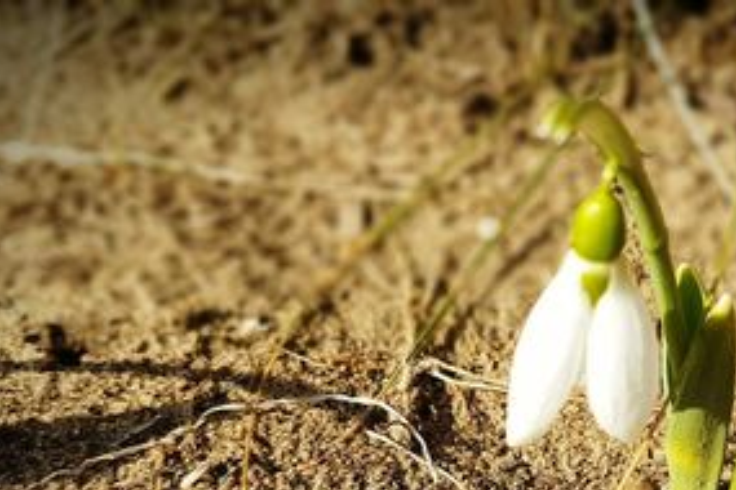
Width of the snowdrop flower located at [587, 336] please.
approximately 1.6cm
What does the white petal located at [548, 354] measure across?
approximately 0.8cm
I'd like the real length of the white petal located at [548, 354], please.
approximately 2.3cm
To pick up the green stem located at [636, 202], how wide is it across?
approximately 0.3cm
dist the green stem located at [636, 202] to the white petal located at [548, 354]?
approximately 2.0cm
If you measured the snowdrop flower located at [587, 336] with a tape, what would you get along its longest side?
approximately 3.1cm
